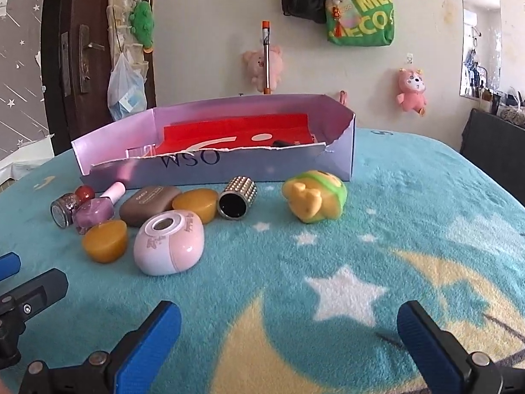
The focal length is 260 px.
Q: distance from camera to the yellow-green toy near 317,196 (centimeters)? A rough figure will do. Say it as you would aloud.
A: Seventeen centimetres.
Q: I'm curious how wide the yellow-green toy near 317,196 is. Give it in centimeters. A rough figure will do. Say it as you would aloud.
A: Four centimetres.
Q: Tell me how far into the scene the purple cardboard tray near 105,151 sits, measured from the camera. Give it in centimeters. A rough figure will do. Say it as you would aloud.
A: Twenty-eight centimetres.
